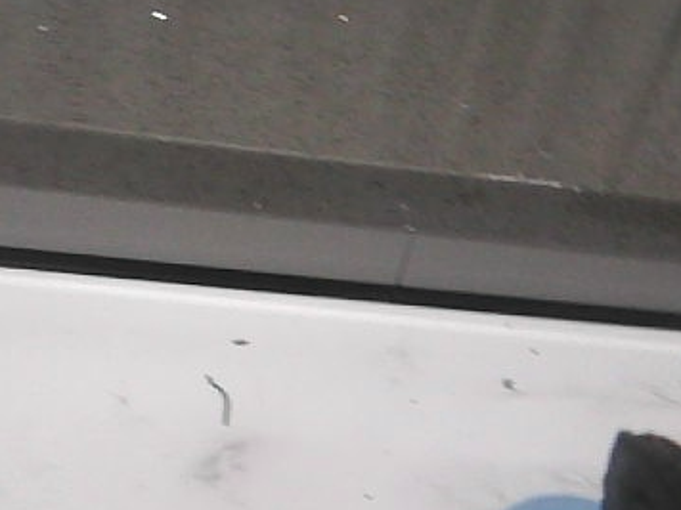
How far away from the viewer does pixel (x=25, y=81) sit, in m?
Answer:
0.503
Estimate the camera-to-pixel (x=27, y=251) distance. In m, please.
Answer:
0.527
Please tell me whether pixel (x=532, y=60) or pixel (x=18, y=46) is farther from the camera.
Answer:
pixel (x=532, y=60)
